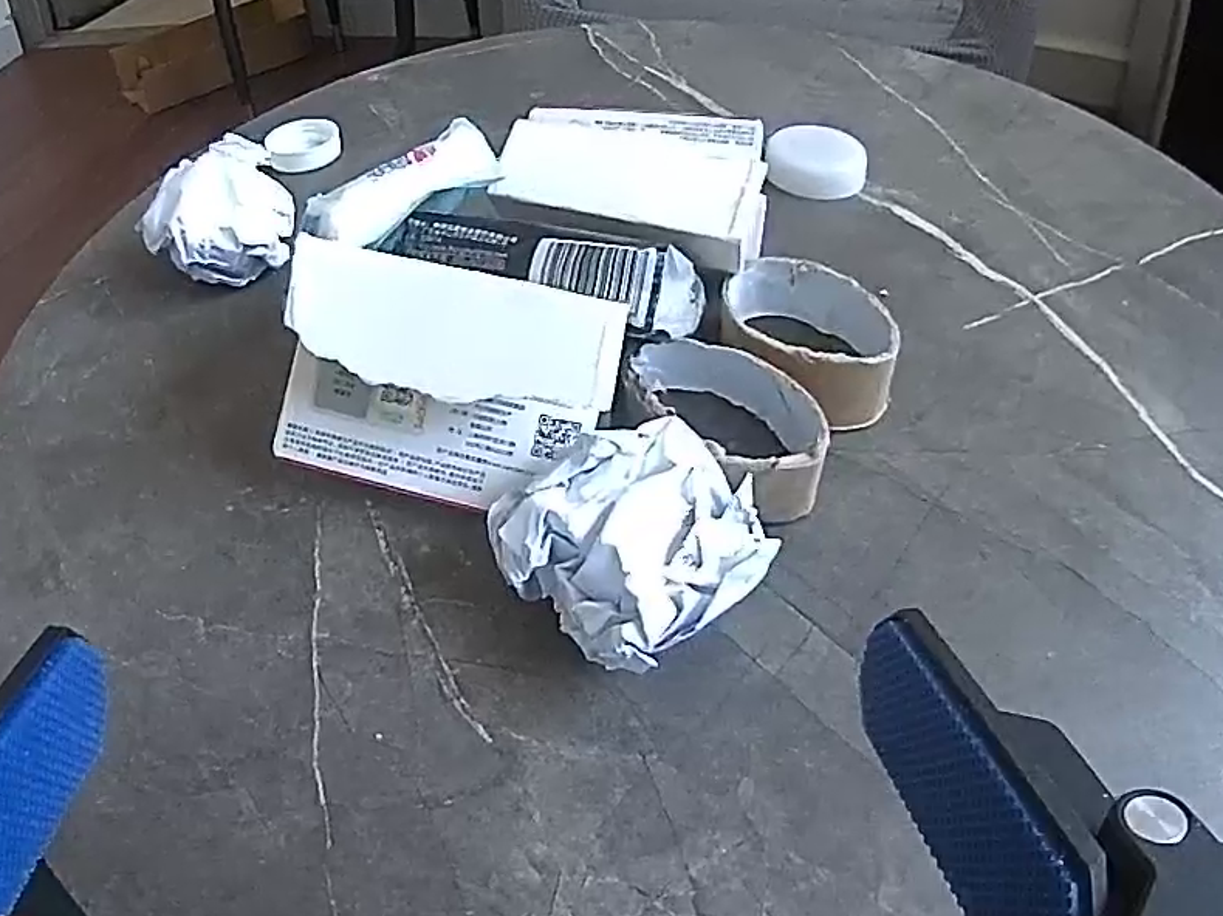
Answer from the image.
Query: the white paper at (443, 331) how wide
[A] 3 centimetres
[B] 6 centimetres
[C] 12 centimetres
[D] 26 centimetres
Result: [A] 3 centimetres
Query: Give an estimate of the overall length of the white paper at (443, 331).
[A] 3 centimetres
[B] 7 centimetres
[C] 2 centimetres
[D] 1 centimetre
Result: [B] 7 centimetres
